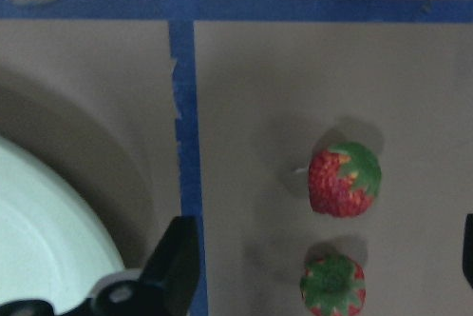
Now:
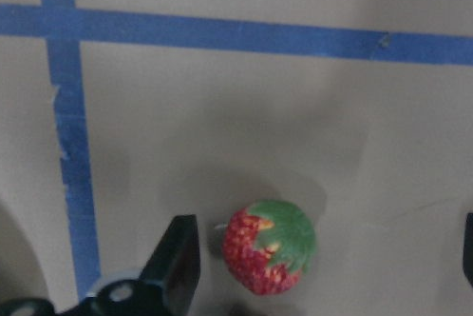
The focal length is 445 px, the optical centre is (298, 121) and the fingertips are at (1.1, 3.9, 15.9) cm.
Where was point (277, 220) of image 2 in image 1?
[353, 155]
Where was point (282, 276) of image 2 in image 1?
[361, 199]
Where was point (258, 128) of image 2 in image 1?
[331, 84]
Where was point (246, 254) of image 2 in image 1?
[332, 183]
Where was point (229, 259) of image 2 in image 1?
[318, 189]
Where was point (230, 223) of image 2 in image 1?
[312, 162]
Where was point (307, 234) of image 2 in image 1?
[376, 166]
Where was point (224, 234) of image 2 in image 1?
[308, 172]
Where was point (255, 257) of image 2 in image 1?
[340, 184]
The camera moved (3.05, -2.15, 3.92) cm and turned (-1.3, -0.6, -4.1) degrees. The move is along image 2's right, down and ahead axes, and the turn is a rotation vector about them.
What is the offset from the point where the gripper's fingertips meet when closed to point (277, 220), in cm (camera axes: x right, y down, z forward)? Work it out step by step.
In image 1: (353, 155)
Lens distortion: small
Corrected for the turn = (353, 155) rotated by (1.3, 0.6, 4.1) degrees = (355, 149)
Shift in x = 355 - 277 = 78 px
Pixels from centre = 355 - 298 = 57 px
Depth = (focal length · move right - pixels from centre · move ahead) / shift = (445 · 3.05 - 57 · 3.92) / 78 = (1357.25 - 223.44) / 78 = 1133.81 / 78 = 14.5 cm
Right of the camera = (x - centre x) · depth / focal length = (277 - 298) · 14.5 / 445 = -0.7 cm
Down from the camera = (y - centre y) · depth / focal length = (220 - 121) · 14.5 / 445 = 3.2 cm
Offset = (right, down, depth) - fingertips = (-0.7, 3.2, 14.5) - (1.1, 3.9, 15.9) = (-1.8, -0.7, -1.4) cm
Between the fingers? yes
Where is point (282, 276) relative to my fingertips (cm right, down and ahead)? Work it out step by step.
In image 1: (361, 199)
Lens distortion: small
Corrected for the turn = (361, 199) rotated by (1.3, 0.6, 4.1) degrees = (360, 193)
Shift in y = 193 - 276 = -83 px
Pixels from centre = 193 - 121 = 72 px
Depth = (focal length · move down - pixels from centre · move ahead) / shift = (445 · (-2.15) - 72 · 3.92) / (-83) = (-956.75 - 282.24) / (-83) = -1238.99 / (-83) = 14.9 cm
Right of the camera = (x - centre x) · depth / focal length = (282 - 298) · 14.9 / 445 = -0.5 cm
Down from the camera = (y - centre y) · depth / focal length = (276 - 121) · 14.9 / 445 = 5.2 cm
Offset = (right, down, depth) - fingertips = (-0.5, 5.2, 14.9) - (1.1, 3.9, 15.9) = (-1.6, 1.3, -1.0) cm
Between the fingers? maybe
